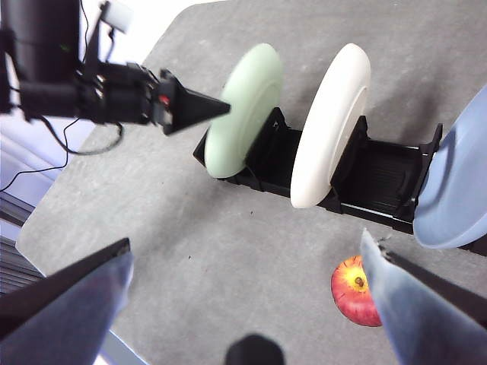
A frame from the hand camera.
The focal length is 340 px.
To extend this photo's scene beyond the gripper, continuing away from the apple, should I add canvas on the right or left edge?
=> left
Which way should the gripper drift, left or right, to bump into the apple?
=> right
